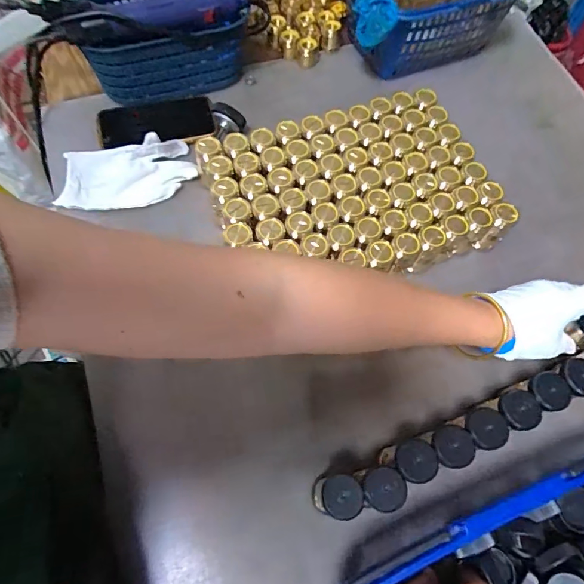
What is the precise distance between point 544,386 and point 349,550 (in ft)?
0.760

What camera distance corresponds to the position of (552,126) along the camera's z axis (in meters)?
0.623

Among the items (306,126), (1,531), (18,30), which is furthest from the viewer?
(18,30)

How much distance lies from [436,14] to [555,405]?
1.593 ft

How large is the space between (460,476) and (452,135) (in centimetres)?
39.3

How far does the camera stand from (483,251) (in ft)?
1.734

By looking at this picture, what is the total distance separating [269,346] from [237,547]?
8.39 inches

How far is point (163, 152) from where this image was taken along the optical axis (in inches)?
21.00

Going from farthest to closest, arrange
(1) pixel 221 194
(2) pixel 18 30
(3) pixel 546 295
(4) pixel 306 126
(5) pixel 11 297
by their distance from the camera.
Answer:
1. (2) pixel 18 30
2. (4) pixel 306 126
3. (1) pixel 221 194
4. (3) pixel 546 295
5. (5) pixel 11 297

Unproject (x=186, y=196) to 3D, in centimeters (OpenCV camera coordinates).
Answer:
(-13.2, -12.0, 53.2)

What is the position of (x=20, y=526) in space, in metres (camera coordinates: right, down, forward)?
(-0.227, 0.196, 0.354)

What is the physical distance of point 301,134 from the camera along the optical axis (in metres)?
0.511

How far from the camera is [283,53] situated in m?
0.639

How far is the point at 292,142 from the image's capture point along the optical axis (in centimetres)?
50.4

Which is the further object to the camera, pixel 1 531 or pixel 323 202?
pixel 323 202

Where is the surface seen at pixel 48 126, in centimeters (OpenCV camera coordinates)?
(-32.5, -22.1, 56.5)

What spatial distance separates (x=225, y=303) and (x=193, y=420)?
0.210 m

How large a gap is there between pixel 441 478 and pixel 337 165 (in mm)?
352

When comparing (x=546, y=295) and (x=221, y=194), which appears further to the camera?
(x=221, y=194)

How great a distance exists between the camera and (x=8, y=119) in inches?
28.49

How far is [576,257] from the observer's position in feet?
1.723

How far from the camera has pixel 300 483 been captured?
409 millimetres

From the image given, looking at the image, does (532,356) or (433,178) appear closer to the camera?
(532,356)
